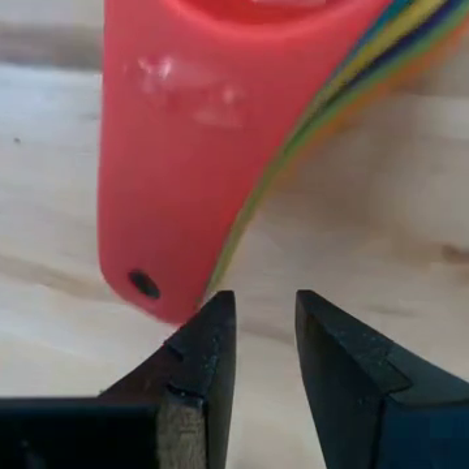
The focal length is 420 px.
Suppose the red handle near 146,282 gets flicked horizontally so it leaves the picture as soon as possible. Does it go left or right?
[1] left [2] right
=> [1] left
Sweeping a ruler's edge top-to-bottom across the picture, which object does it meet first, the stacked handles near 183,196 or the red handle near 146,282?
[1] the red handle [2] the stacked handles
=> [2] the stacked handles
